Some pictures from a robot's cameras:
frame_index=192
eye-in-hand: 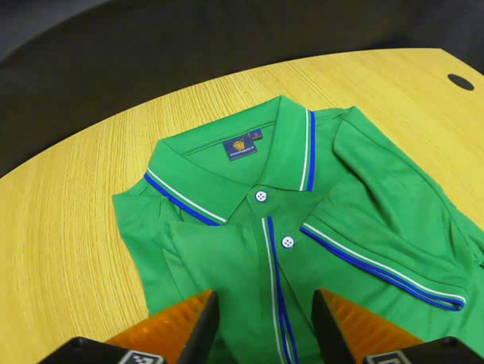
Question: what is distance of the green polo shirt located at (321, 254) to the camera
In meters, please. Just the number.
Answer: 0.162

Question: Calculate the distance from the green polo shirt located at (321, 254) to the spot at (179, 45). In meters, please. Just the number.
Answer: 0.301

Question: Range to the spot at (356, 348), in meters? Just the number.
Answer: 0.071

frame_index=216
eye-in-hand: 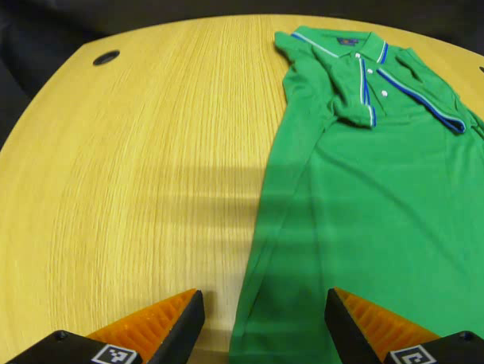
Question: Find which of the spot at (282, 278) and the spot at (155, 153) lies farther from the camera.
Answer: spot at (155, 153)

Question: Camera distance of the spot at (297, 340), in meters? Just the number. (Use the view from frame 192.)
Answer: 0.128

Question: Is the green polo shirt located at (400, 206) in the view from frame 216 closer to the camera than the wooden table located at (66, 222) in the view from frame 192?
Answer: Yep

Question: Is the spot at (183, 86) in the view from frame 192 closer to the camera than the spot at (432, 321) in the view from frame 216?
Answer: Nope

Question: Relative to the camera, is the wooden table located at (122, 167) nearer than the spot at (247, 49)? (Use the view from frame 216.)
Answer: Yep

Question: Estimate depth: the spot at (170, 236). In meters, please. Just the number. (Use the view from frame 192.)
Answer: 0.193

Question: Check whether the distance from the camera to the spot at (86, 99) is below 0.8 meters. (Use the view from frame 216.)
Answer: Yep

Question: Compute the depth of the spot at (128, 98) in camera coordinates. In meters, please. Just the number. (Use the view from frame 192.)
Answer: 0.307

